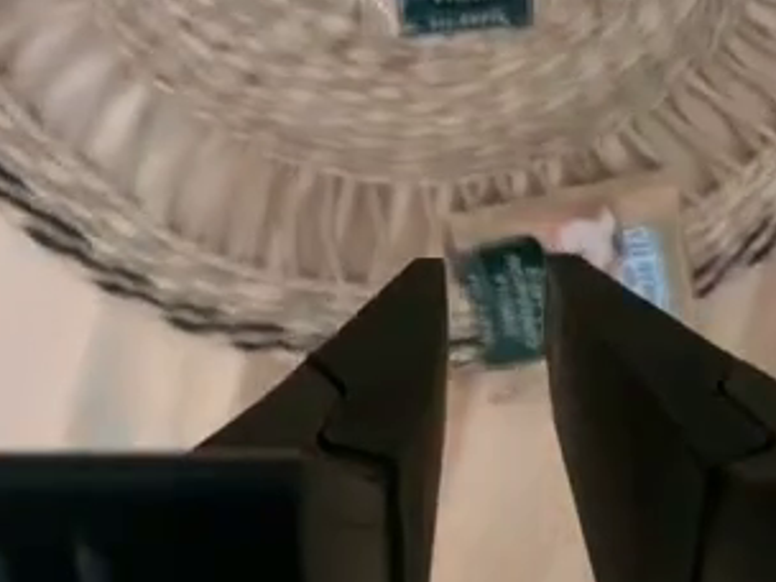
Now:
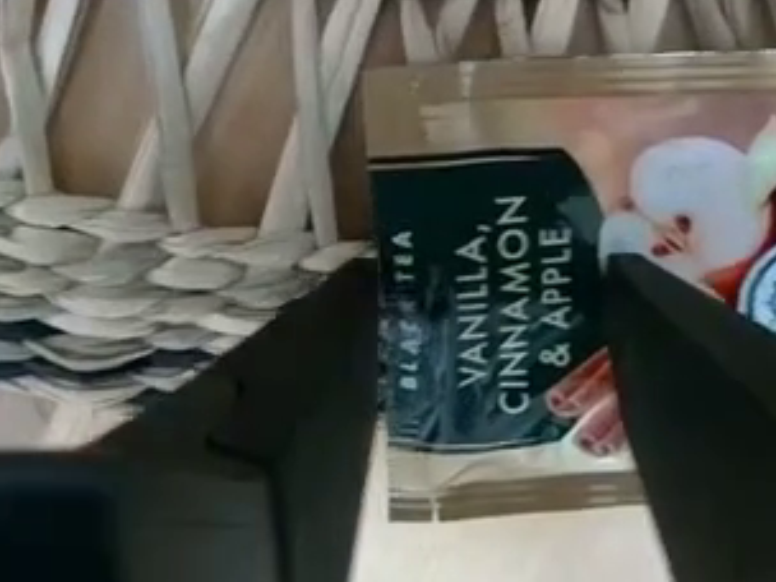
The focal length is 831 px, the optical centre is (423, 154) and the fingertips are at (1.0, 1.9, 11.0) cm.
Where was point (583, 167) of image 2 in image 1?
[538, 239]
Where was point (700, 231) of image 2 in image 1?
[592, 252]
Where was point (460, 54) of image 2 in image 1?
[486, 202]
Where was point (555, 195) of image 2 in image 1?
[529, 252]
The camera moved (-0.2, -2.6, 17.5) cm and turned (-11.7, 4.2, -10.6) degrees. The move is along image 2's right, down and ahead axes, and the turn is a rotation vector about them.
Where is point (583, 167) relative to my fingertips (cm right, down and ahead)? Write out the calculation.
Match in image 1: (538, 239)
Lens distortion: small
With the camera's turn undone = (538, 239) rotated by (11.7, -4.2, 10.6) degrees = (475, 84)
Parallax in x = 475 - 583 = -108 px
Pixels from centre = 475 - 423 = 52 px
Depth = (focal length * move right - pixels from centre * move ahead) / parallax = (831 * (-0.2) - 52 * 17.5) / (-108) = (-166.2 - 910) / (-108) = -1076.2 / (-108) = 10.0 cm
Right of the camera = (x - centre x) * depth / focal length = (583 - 423) * 10.0 / 831 = 1.9 cm
Down from the camera = (y - centre y) * depth / focal length = (167 - 154) * 10.0 / 831 = 0.2 cm
Offset = (right, down, depth) - fingertips = (1.9, 0.2, 10.0) - (1.0, 1.9, 11.0) = (0.9, -1.7, -1.0) cm
Would closing now pinch that exact spot? no
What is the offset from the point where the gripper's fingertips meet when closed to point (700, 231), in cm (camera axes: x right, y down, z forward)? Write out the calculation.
Match in image 1: (592, 252)
Lens distortion: small
With the camera's turn undone = (592, 252) rotated by (11.7, -4.2, 10.6) degrees = (524, 106)
Parallax in x = 524 - 700 = -176 px
Pixels from centre = 524 - 423 = 101 px
Depth = (focal length * move right - pixels from centre * move ahead) / parallax = (831 * (-0.2) - 101 * 17.5) / (-176) = (-166.2 - 1767.5) / (-176) = -1933.7 / (-176) = 11.0 cm
Right of the camera = (x - centre x) * depth / focal length = (700 - 423) * 11.0 / 831 = 3.7 cm
Down from the camera = (y - centre y) * depth / focal length = (231 - 154) * 11.0 / 831 = 1.0 cm
Offset = (right, down, depth) - fingertips = (3.7, 1.0, 11.0) - (1.0, 1.9, 11.0) = (2.7, -0.9, 0.0) cm
Would closing now pinch that exact spot? maybe
